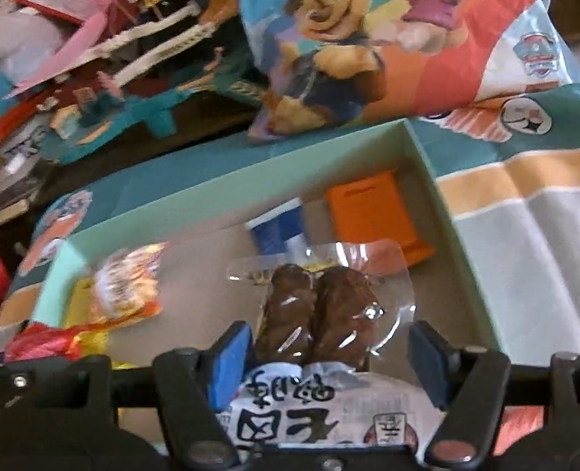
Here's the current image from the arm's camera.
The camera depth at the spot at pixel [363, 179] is 34.2 cm.
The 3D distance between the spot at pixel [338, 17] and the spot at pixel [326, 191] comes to 21.2 cm.
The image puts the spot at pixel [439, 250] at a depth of 28.6 cm.
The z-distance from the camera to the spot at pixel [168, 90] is 58.0 cm.
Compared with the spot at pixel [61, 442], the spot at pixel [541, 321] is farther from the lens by 17.2 cm.
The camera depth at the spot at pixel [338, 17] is 41.1 cm.
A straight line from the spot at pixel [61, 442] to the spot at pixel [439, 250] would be 27.6 cm long.
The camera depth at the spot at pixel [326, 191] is 35.5 cm.
